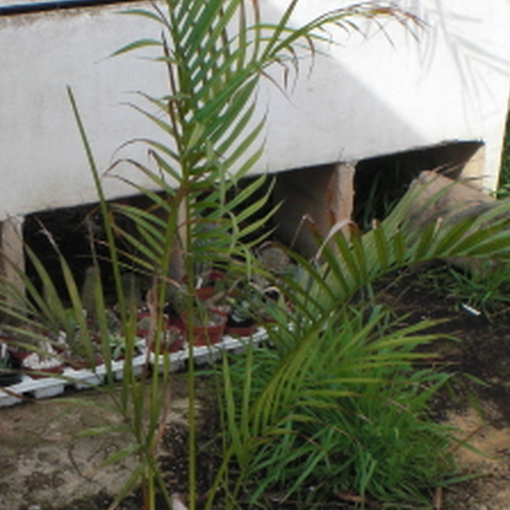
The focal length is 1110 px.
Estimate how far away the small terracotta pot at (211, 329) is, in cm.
462.9
